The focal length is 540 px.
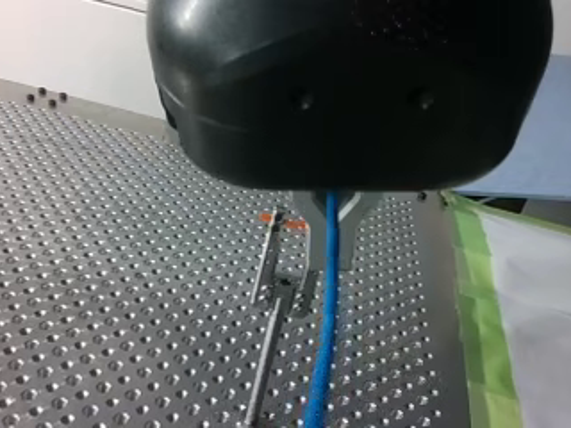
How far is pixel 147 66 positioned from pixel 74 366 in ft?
3.056

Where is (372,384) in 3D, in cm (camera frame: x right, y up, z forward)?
(6.6, -12.9, 40.8)

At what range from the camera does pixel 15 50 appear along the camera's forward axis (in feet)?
3.814

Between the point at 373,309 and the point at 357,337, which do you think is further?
the point at 373,309

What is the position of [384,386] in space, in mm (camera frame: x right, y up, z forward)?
(75, -130, 407)

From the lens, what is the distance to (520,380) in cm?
44.6

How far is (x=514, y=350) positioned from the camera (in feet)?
1.570

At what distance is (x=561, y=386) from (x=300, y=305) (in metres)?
0.291

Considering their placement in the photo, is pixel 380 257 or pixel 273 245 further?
pixel 380 257

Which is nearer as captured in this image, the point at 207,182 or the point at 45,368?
the point at 45,368

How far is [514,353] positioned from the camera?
475mm

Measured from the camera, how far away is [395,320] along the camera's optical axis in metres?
0.478

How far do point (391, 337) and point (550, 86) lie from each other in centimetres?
70.5

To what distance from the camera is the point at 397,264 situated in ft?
1.830

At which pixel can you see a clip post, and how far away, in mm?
(264, 355), 319 mm

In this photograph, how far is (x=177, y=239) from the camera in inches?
20.36

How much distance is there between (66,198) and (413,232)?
374 millimetres

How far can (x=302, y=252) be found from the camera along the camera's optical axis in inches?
21.26
